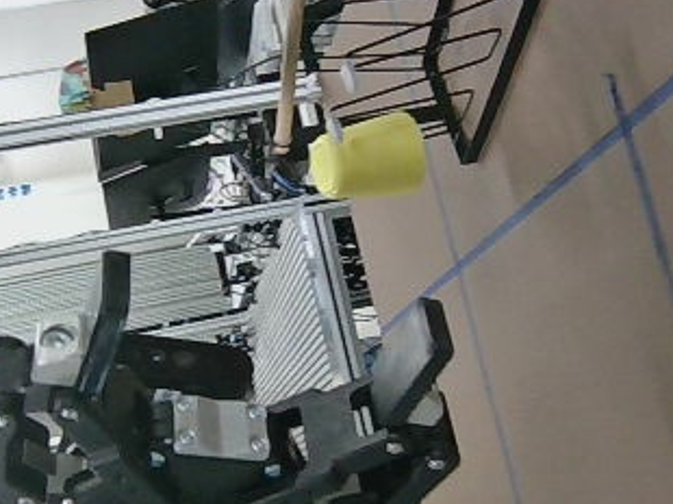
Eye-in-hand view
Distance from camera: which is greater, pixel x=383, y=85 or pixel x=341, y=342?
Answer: Pixel x=341, y=342
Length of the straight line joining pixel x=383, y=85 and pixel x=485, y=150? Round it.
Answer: Approx. 29 centimetres
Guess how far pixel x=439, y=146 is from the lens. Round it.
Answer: Approx. 106 centimetres
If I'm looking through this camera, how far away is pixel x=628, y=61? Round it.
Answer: Approx. 67 centimetres
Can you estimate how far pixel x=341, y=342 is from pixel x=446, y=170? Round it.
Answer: Approx. 109 centimetres
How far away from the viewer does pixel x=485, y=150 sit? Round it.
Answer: Approx. 94 centimetres
